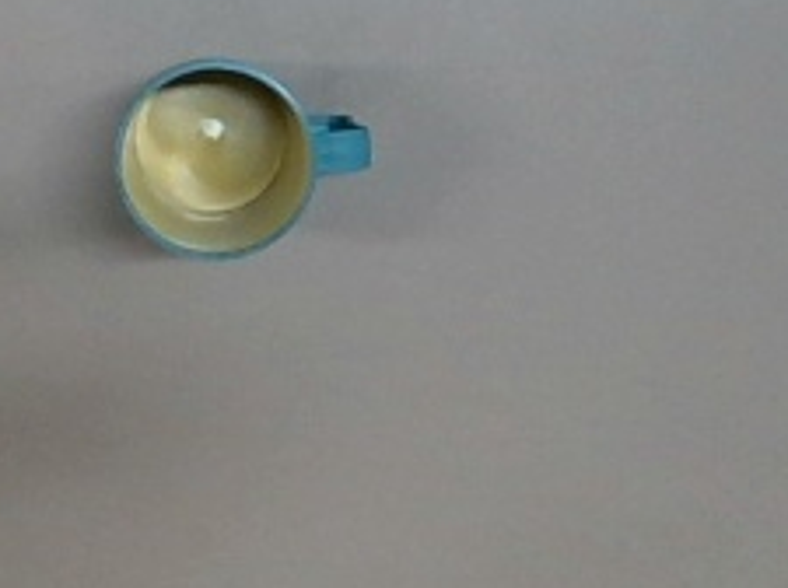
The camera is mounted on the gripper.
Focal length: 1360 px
For my lab report, what is the width of the cup at (225, 155)? A rough figure will do. Tell me briefly.
Answer:
My estimate is 92 mm.
